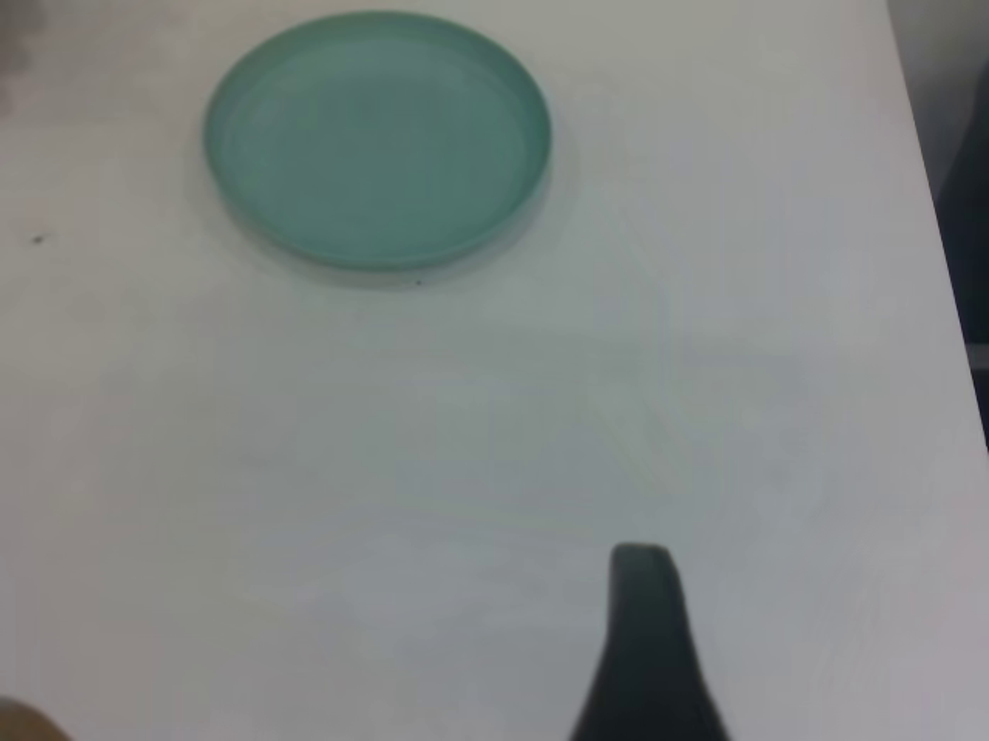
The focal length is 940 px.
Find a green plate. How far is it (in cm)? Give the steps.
Position in the image: (379, 139)
Edges: (206, 141), (549, 141)
Apparent span = 549 − 206 = 343 px
Physical span ≈ 20.4 cm
Distance = focal length × physical span ÷ apparent span = 940 × 20.4 ÷ 343 = 55.9 cm
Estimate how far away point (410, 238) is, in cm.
53.9
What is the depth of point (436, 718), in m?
0.410
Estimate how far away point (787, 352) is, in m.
0.515
